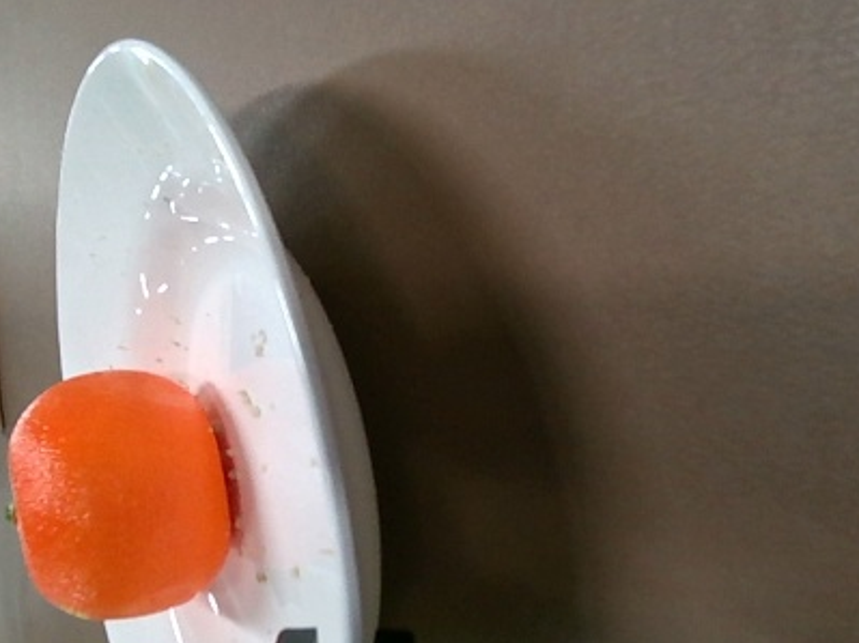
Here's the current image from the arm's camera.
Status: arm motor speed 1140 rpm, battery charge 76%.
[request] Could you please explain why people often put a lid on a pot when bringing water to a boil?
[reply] A lid traps heat and steam, so the water boils sooner and uses less energy.
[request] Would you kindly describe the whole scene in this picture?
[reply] A bright orange citrus fruit sits in a shiny white dish with small crumbs scattered on it. The dish rests on a plain brownish surface and casts a dark shadow to its right. Dark tips, probably from a gripper, are just visible at the bottom edge.
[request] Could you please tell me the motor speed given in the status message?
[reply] 1140 rpm
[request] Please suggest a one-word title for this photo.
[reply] Fruit
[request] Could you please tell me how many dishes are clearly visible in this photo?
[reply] There is one dish in the photo.
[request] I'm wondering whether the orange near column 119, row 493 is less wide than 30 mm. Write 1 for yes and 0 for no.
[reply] 0
